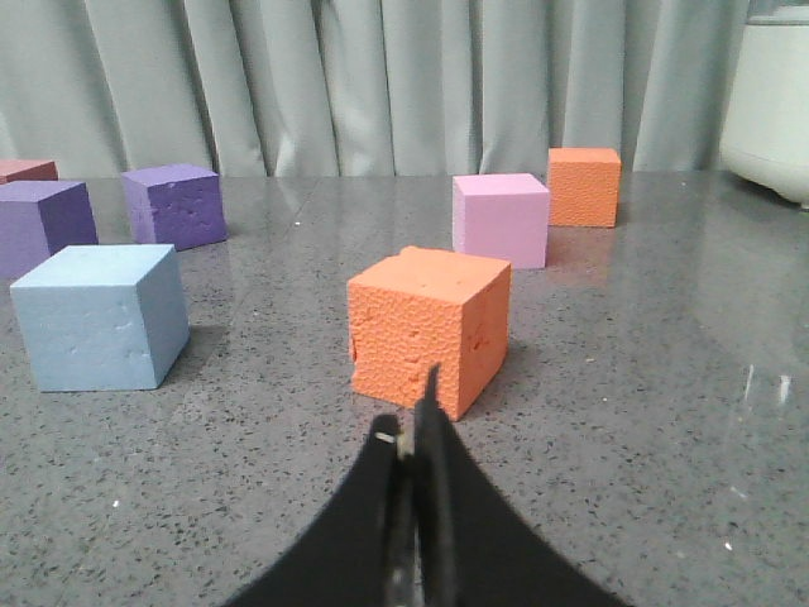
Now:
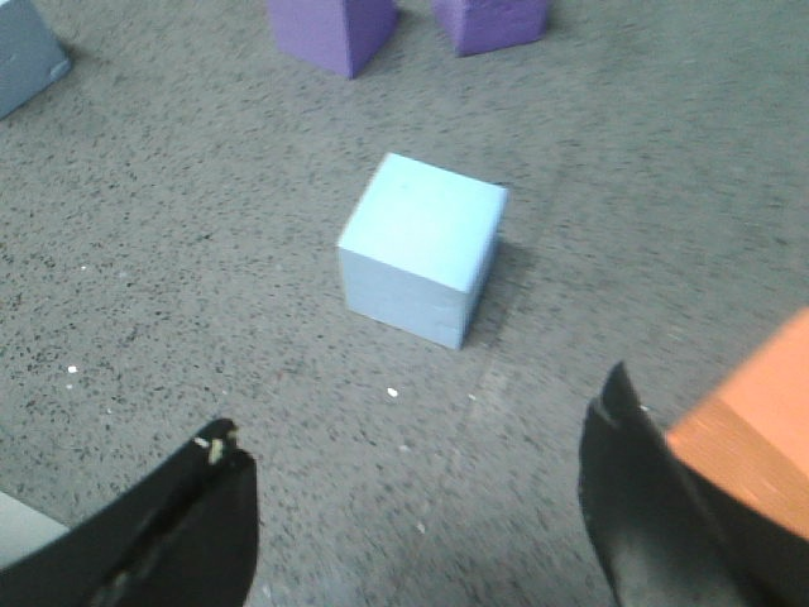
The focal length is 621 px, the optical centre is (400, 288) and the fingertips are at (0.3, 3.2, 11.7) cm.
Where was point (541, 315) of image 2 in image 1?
[239, 354]
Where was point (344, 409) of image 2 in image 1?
[29, 450]
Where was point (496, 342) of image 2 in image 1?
[195, 376]
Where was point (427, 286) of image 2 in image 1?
[103, 298]
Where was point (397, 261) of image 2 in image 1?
[70, 283]
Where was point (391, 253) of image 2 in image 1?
[64, 281]
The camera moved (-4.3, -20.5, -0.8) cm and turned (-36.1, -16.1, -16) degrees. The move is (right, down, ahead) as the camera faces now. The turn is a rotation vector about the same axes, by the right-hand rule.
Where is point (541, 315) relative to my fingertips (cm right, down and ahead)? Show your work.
Same point in image 1: (239, 354)
Lens distortion: small
With the camera's turn undone = (239, 354) rotated by (36.1, 16.1, 16) degrees = (458, -93)
Shift in y = -93 - 315 = -408 px
Pixels from centre = -93 - 288 = -381 px
Depth = (focal length · move down - pixels from centre · move ahead) / shift = (621 · (-20.5) - (-381) · (-0.8)) / (-408) = (-12730.5 - 304.8) / (-408) = -13035.3 / (-408) = 31.9 cm
Right of the camera = (x - centre x) · depth / focal length = (541 - 400) · 31.9 / 621 = 7.2 cm
Down from the camera = (y - centre y) · depth / focal length = (315 - 288) · 31.9 / 621 = 1.4 cm
From the fingertips = (right, down, depth) - fingertips = (7.2, 1.4, 31.9) - (0.3, 3.2, 11.7) = (6.9, -1.8, 20.2) cm
Between the fingers? no
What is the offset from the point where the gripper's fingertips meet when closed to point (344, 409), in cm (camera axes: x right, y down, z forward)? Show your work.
Same point in image 1: (29, 450)
Lens distortion: small
With the camera's turn undone = (29, 450) rotated by (36.1, 16.1, 16) degrees = (246, -34)
Shift in y = -34 - 409 = -443 px
Pixels from centre = -34 - 288 = -322 px
Depth = (focal length · move down - pixels from centre · move ahead) / shift = (621 · (-20.5) - (-322) · (-0.8)) / (-443) = (-12730.5 - 257.6) / (-443) = -12988.1 / (-443) = 29.3 cm
Right of the camera = (x - centre x) · depth / focal length = (344 - 400) · 29.3 / 621 = -2.6 cm
Down from the camera = (y - centre y) · depth / focal length = (409 - 288) · 29.3 / 621 = 5.7 cm
From the fingertips = (right, down, depth) - fingertips = (-2.6, 5.7, 29.3) - (0.3, 3.2, 11.7) = (-2.9, 2.5, 17.6) cm
Between the fingers? no
